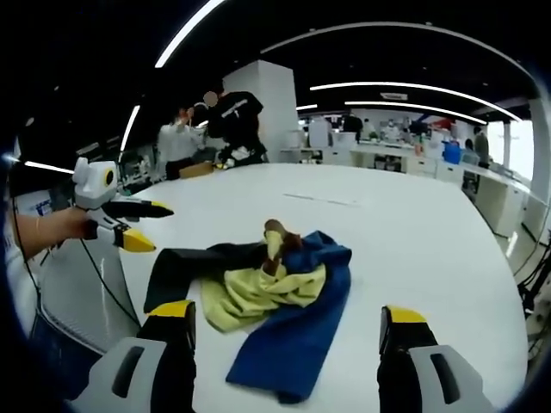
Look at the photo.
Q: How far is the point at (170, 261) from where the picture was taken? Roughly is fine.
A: about 11 in
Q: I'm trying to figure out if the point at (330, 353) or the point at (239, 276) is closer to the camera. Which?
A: the point at (330, 353)
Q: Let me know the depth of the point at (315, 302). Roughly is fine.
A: about 8 in
